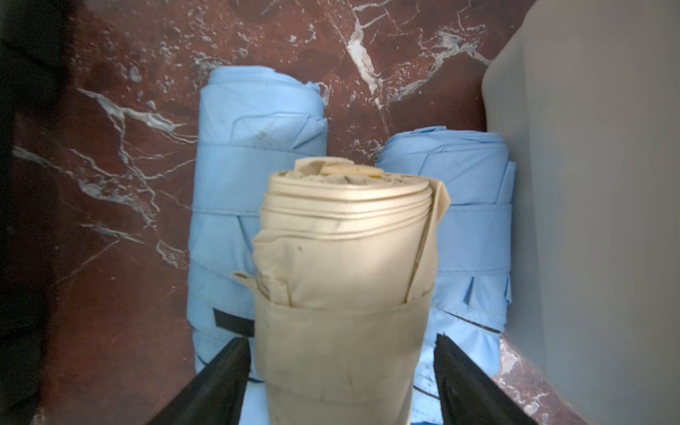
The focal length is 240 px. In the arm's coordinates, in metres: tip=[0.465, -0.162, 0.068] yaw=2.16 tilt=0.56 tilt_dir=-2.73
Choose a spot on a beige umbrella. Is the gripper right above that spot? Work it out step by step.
Beige umbrella: at (345, 241)
Where the gripper would land: (339, 346)
Offset right in the picture: about -0.001 m
Offset up in the picture: about 0.039 m
Picture right, in the arm's axes = (cos(yaw), sin(yaw)) = (cos(2.16), sin(2.16)) = (-0.556, 0.831)
Picture up, in the arm's axes = (-sin(yaw), cos(yaw)) = (-0.831, -0.556)
Move = offset right * picture right + offset up * picture up = -0.001 * (-0.556, 0.831) + 0.039 * (-0.831, -0.556) = (-0.032, -0.023) m
New position = tip + move = (0.465, -0.162) + (-0.032, -0.023) = (0.433, -0.185) m
Length of the move = sqrt((-0.032)^2 + (-0.023)^2) = 0.039 m
Lined up (within 0.02 m)? 0.039 >= 0.02, so no
